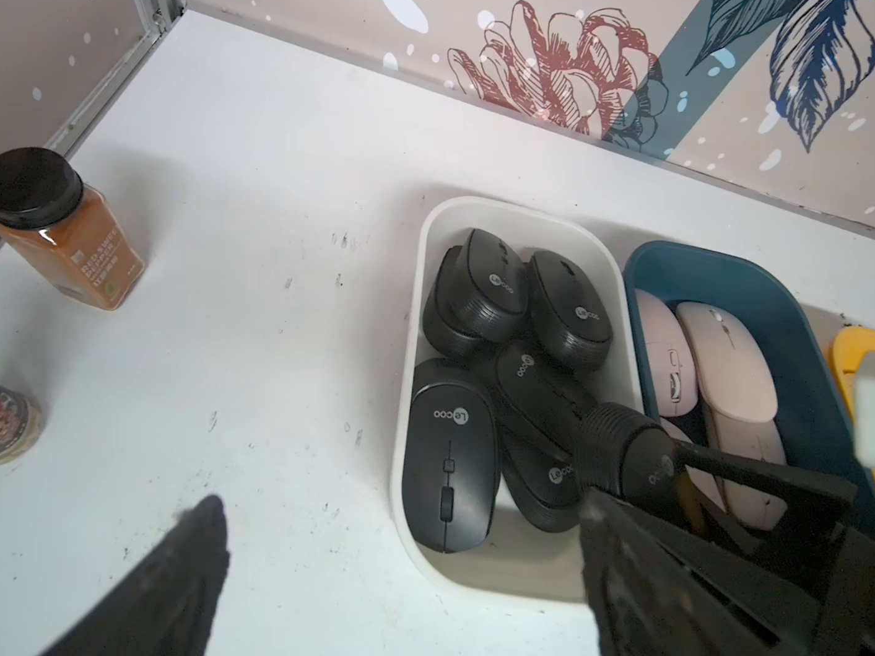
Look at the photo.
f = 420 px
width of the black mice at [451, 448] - 5.5 cm
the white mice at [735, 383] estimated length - 9.6 cm
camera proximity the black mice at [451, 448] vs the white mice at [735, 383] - the black mice
